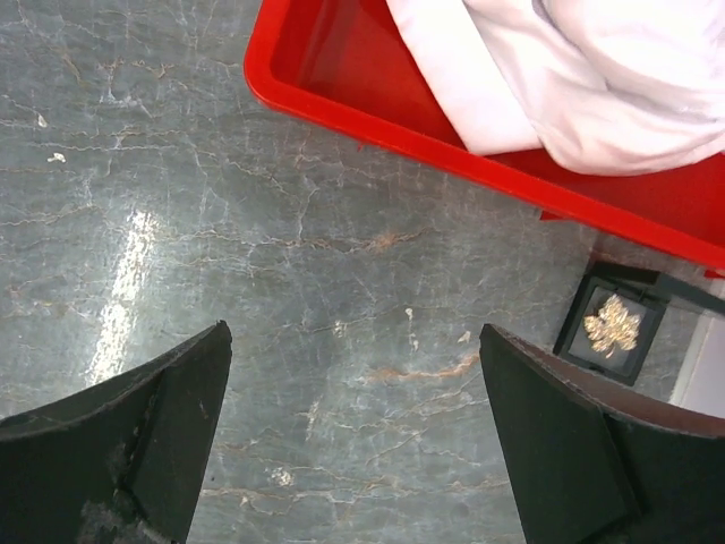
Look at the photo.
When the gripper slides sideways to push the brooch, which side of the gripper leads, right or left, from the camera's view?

right

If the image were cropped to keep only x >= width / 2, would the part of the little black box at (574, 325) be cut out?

no

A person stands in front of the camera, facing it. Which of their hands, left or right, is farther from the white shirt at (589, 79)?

right

